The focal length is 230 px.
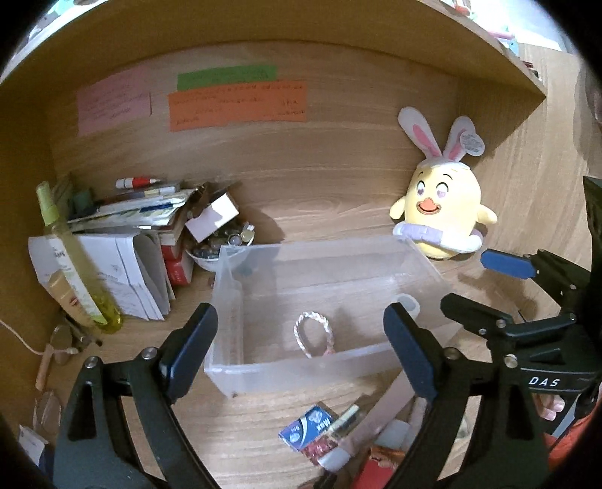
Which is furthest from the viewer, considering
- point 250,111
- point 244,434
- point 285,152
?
point 285,152

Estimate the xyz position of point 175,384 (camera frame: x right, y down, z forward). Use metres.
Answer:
(-0.043, 0.049, 0.060)

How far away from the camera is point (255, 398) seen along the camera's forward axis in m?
0.193

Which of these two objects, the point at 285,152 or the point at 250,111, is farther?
the point at 285,152

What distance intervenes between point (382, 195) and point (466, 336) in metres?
0.303

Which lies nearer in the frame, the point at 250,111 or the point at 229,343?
the point at 229,343

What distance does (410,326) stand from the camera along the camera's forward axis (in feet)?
0.281

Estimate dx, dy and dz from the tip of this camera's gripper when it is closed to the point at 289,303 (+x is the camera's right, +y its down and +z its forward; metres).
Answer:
(-0.014, 0.047, 0.173)

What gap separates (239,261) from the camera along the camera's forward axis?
287 millimetres

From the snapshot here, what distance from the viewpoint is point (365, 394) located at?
19.7 cm

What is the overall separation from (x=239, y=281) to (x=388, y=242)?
0.704 ft

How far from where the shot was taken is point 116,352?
8.09 inches

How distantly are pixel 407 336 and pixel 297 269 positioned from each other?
0.765 feet

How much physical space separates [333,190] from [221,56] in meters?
0.295

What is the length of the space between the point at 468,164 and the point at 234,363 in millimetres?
513

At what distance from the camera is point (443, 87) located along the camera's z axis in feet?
1.033

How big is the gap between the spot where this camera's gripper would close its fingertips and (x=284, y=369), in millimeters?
71

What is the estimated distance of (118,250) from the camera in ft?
0.634

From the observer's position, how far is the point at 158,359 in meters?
0.065

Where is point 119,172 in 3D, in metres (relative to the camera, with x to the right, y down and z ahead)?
(-0.296, -0.115, 0.280)

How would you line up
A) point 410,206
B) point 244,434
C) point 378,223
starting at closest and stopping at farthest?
point 244,434
point 410,206
point 378,223

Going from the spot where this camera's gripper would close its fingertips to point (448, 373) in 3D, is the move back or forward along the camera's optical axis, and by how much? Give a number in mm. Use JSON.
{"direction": "back", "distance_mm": 73}

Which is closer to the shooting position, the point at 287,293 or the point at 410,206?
the point at 287,293

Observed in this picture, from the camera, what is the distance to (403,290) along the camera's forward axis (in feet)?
1.052

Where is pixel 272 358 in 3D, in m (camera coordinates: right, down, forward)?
(-0.032, 0.130, 0.235)

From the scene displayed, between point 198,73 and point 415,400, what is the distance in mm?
495

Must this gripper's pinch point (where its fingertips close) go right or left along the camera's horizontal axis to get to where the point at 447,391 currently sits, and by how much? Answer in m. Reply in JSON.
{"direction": "right", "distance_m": 0.045}
